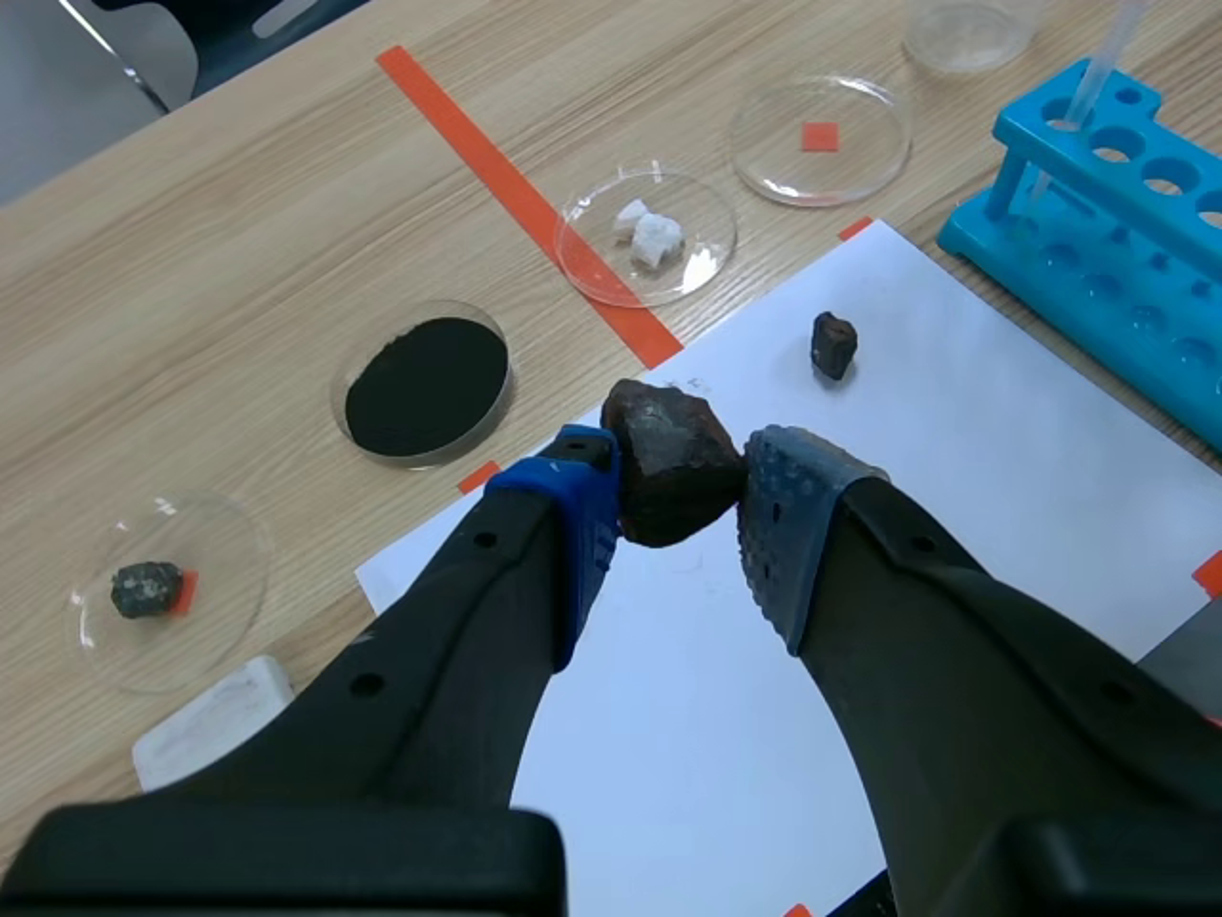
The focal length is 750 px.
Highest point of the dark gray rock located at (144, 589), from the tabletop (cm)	2.5
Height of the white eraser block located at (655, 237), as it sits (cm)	1.5
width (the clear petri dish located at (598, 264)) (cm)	9.0
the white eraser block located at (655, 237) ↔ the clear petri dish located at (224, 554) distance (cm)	25.2
